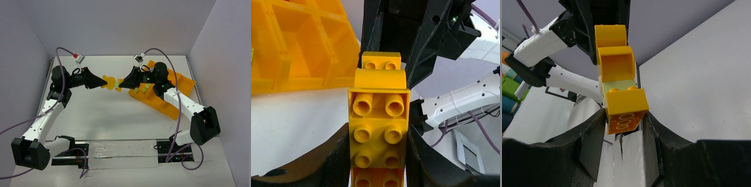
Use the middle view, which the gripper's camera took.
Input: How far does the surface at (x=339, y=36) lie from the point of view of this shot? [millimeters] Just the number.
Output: 676
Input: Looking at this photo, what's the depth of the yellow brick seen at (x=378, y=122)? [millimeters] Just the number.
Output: 127
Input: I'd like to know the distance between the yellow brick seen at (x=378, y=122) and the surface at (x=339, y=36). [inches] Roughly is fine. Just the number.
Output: 23
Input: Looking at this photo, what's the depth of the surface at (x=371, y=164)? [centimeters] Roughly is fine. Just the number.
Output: 13
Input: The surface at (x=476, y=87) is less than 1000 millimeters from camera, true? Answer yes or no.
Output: yes
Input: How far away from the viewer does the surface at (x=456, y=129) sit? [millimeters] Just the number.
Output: 1052
